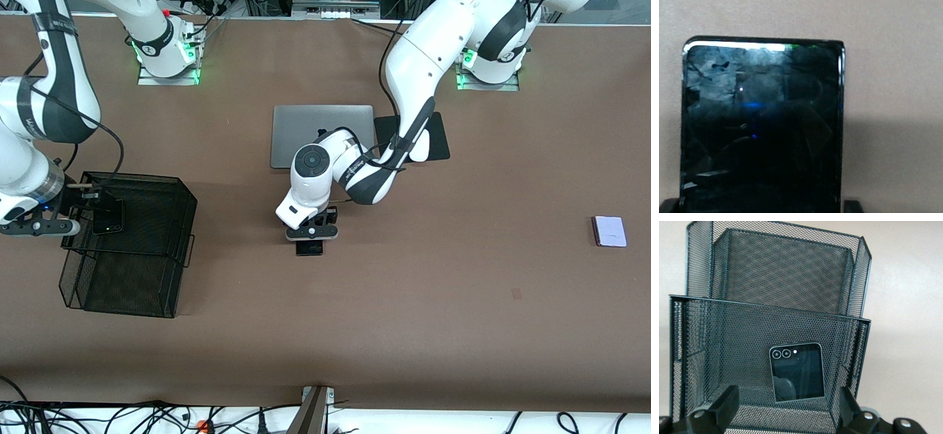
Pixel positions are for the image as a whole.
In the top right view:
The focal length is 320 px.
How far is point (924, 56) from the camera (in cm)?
15.4
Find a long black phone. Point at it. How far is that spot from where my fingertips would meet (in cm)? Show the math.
Where the fingertips would meet: pixel (761, 211), depth ≈ 16.4 cm
Long black phone: pixel (760, 153), depth ≈ 12.8 cm
Forward = object depth - fingertip depth = 12.8 - 16.4 = -3.6 cm
Right of the fingertips ≈ 0.2 cm
Down from the fingertips ≈ -3.7 cm
Distance = √(forward² + right² + down²) = √((-3.6)² + 0.2² + (-3.7)²) = 5.2 cm
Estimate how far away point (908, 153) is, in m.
0.155
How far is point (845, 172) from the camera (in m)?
0.154
